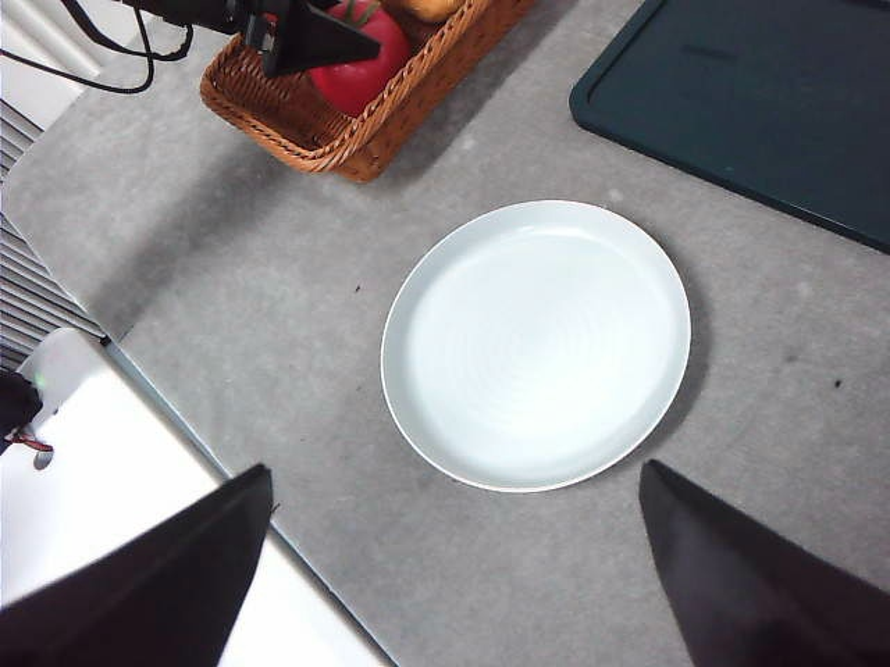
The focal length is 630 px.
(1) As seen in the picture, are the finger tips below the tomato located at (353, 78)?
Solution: yes
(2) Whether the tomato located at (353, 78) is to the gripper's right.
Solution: no
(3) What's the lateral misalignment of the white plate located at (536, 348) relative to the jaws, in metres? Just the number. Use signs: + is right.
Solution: 0.048
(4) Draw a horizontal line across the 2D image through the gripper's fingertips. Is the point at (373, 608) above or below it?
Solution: below
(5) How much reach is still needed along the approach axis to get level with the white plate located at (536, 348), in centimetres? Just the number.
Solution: 24.6
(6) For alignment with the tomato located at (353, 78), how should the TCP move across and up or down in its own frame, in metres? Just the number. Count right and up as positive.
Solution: (-0.076, 0.079)
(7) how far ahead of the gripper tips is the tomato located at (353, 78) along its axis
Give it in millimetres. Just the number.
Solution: 400
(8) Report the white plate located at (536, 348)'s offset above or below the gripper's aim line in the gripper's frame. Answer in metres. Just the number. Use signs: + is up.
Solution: -0.075
